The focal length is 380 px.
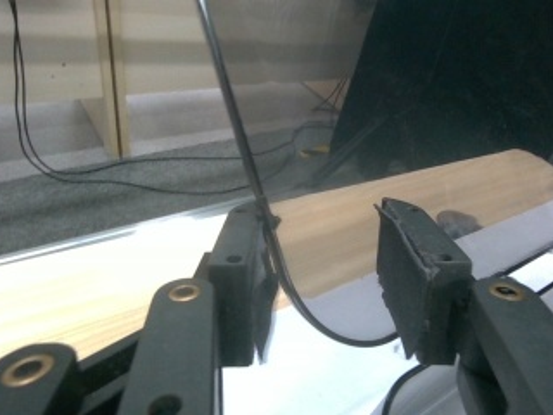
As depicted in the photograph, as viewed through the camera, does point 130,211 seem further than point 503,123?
Yes

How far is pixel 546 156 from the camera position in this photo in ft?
0.643

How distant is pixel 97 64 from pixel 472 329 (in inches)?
49.72

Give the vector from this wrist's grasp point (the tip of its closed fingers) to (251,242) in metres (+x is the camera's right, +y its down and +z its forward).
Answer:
(-0.019, 0.002, -0.025)

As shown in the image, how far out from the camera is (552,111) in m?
0.199

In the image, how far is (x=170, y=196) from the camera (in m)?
1.279

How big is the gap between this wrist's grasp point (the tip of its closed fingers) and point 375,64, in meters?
0.100

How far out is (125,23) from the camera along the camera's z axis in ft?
3.552

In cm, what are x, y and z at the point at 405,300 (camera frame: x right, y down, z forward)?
(3.0, 2.1, 8.6)

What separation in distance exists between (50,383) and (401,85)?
17.3 centimetres

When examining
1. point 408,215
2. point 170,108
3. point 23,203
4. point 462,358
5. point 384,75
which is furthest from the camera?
point 170,108

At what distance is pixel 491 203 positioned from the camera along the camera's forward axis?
181mm

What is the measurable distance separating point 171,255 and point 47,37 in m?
1.031

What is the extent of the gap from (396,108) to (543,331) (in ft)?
0.432

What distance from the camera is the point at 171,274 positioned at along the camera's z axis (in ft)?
0.778

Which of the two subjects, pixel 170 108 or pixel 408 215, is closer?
pixel 408 215

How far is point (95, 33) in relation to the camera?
1.052 metres

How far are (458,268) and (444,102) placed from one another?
0.133 metres

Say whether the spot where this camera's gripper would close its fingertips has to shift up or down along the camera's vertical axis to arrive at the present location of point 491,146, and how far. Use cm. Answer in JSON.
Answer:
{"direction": "up", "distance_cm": 3.8}

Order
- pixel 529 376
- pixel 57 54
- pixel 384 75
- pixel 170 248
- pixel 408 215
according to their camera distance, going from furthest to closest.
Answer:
pixel 57 54 → pixel 170 248 → pixel 384 75 → pixel 408 215 → pixel 529 376

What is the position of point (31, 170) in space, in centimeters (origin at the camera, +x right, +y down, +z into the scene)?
(-80.1, -12.2, 123.8)

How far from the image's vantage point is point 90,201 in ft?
3.889

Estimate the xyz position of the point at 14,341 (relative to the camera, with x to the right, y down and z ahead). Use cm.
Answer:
(-13.1, 6.7, 19.0)

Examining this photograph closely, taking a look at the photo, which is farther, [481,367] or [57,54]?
[57,54]

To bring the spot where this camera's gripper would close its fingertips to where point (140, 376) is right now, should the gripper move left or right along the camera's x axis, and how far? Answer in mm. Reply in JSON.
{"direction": "left", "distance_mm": 33}

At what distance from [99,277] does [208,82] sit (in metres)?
1.244

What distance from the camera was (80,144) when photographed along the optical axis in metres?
1.375
